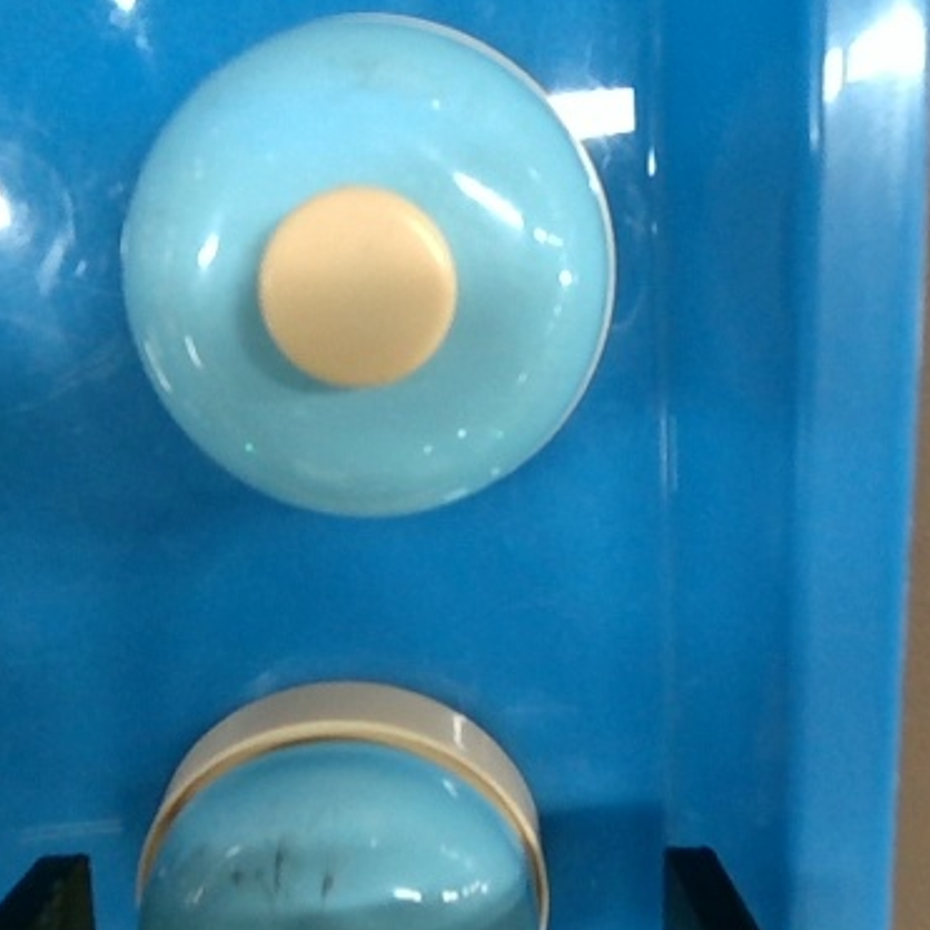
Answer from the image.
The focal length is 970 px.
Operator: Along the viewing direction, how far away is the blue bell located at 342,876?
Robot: 12.7 cm
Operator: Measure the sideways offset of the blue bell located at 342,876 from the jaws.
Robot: left 0.3 cm
